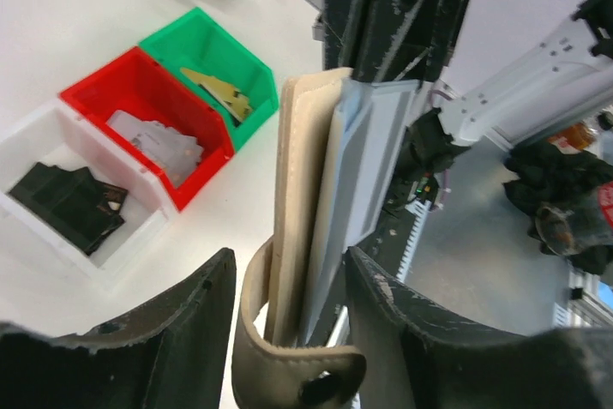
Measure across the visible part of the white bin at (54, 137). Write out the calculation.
Real size ≈ 12.3 cm
Edge pixels: (31, 231), (110, 140)
Size in pixels = √((110 − 31)² + (231 − 140)²) = 121 px
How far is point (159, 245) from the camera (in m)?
0.47
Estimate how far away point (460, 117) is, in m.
0.52
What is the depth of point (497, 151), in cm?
84.2
